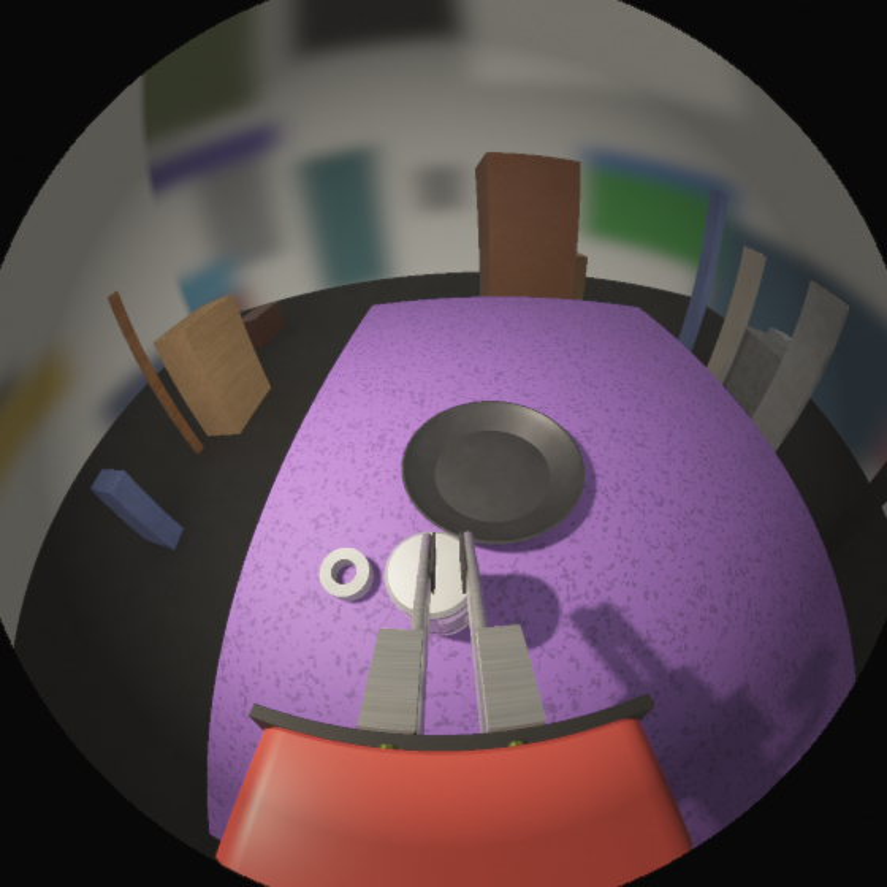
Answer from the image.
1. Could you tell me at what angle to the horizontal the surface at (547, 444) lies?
31 deg
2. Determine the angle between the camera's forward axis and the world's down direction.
44 deg
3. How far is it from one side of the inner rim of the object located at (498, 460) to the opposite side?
9.5 in
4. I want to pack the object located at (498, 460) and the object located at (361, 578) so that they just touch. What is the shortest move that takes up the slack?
3.3 in
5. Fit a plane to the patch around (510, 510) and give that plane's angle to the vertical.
89 deg
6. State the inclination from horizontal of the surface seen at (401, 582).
0 deg
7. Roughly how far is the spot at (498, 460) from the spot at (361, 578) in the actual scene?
9.6 in
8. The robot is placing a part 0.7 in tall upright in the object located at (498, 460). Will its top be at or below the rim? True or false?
True
